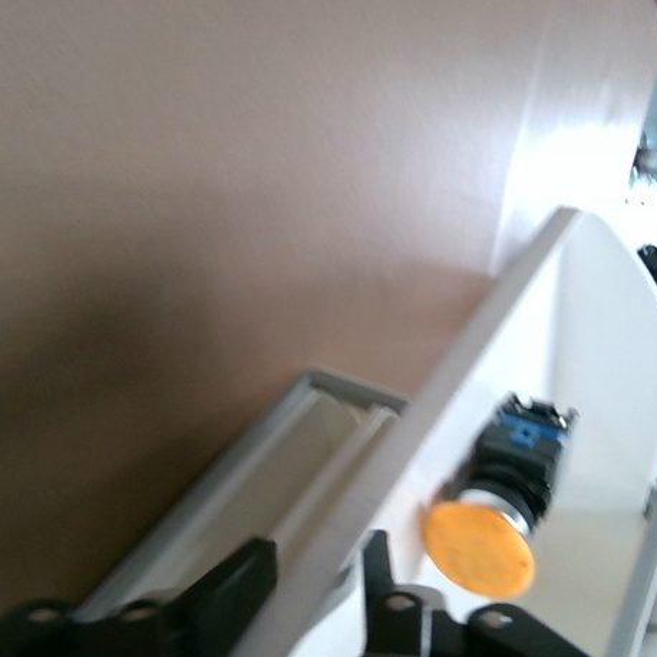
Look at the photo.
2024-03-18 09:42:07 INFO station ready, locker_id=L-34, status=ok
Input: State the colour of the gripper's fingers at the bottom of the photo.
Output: The gripper's fingers are black.
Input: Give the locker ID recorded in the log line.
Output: The locker ID in the log line is L-34.
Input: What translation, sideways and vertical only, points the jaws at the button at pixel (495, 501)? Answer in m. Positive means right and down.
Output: [0.065, -0.002]
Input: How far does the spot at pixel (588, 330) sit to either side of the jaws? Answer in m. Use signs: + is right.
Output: 0.136
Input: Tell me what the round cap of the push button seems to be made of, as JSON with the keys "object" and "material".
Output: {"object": "round push button cap", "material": "plastic"}
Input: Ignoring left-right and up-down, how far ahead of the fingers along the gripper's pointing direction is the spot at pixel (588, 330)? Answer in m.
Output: 0.132
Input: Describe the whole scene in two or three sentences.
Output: A slightly blurry close-up shows a push-button switch with a round orange cap and a dark body, resting inside a white container with a curved edge. Black gripper fingers reach in from the bottom of the view. A plain brownish surface fills the upper left, with a bright glare towards the right.
